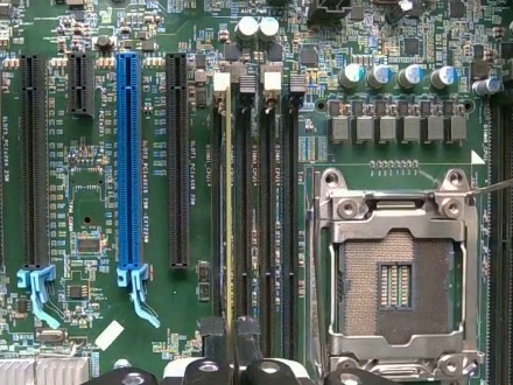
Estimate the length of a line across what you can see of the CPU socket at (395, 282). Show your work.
True span ≈ 6.8 cm
Endpoints: (328, 285), (477, 279)
Apparent span = √((477 − 328)² + (285 − 279)²) = 149 px
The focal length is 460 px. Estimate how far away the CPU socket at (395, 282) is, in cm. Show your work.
Distance = focal length × true span ÷ apparent span = 460 × 6.8 ÷ 149 = 21.0 cm
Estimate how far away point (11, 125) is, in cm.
19.8
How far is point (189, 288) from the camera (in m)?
0.20
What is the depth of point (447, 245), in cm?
20.1
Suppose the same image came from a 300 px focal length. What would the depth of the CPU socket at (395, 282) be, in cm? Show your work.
Distance = focal length × true span ÷ apparent span = 300 × 6.8 ÷ 149 = 13.7 cm
